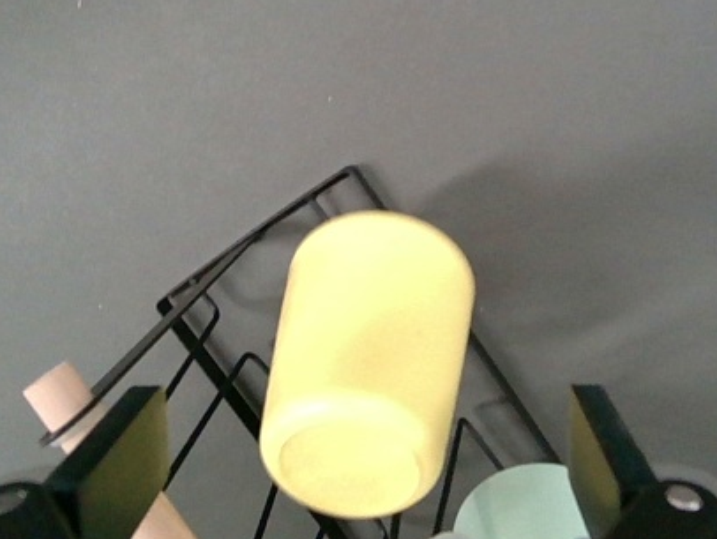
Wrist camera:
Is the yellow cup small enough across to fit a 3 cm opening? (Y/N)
N

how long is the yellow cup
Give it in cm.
10.2

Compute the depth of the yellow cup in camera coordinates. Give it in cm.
22.0

